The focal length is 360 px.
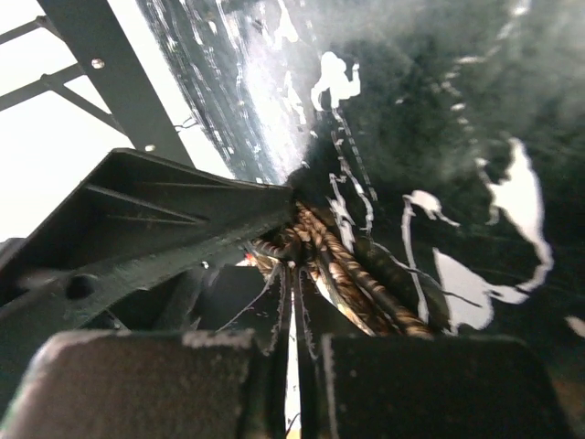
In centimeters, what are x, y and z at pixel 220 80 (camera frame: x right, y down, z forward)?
(-3.5, -6.6, 16.5)

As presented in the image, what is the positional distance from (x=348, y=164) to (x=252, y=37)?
4.7 centimetres

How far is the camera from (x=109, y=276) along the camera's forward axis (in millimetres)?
114

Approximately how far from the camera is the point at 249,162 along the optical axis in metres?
0.210

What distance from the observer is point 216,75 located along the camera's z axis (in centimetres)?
17.0

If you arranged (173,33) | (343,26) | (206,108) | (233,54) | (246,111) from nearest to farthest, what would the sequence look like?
1. (343,26)
2. (233,54)
3. (246,111)
4. (173,33)
5. (206,108)

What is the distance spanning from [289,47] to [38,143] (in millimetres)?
363

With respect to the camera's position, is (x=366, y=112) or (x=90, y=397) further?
(x=366, y=112)

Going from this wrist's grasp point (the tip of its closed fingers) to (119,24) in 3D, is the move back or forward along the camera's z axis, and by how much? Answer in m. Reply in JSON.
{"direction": "forward", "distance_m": 0.168}

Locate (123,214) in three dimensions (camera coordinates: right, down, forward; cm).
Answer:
(-6.9, -0.4, 14.3)

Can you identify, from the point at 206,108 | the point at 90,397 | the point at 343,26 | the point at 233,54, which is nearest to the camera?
the point at 90,397

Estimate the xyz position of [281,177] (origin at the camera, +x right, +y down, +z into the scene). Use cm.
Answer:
(-0.6, -2.0, 15.6)

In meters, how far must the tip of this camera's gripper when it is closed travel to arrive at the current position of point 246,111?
0.069

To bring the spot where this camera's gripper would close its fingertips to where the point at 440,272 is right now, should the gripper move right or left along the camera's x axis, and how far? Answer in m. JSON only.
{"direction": "right", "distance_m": 0.031}

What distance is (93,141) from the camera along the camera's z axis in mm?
366

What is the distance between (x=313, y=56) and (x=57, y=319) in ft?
0.347

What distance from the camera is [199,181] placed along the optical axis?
0.479 feet

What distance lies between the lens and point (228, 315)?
6.52 inches

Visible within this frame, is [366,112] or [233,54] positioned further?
[233,54]

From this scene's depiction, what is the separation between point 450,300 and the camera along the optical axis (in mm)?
75

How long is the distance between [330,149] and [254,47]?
0.130ft

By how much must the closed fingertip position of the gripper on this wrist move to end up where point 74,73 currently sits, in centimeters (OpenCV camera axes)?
(-20.1, -15.6, 17.5)

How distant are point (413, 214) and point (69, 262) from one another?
0.420 ft

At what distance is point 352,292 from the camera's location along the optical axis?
0.404 feet

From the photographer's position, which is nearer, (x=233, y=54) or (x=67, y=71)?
(x=233, y=54)

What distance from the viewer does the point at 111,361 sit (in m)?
0.033
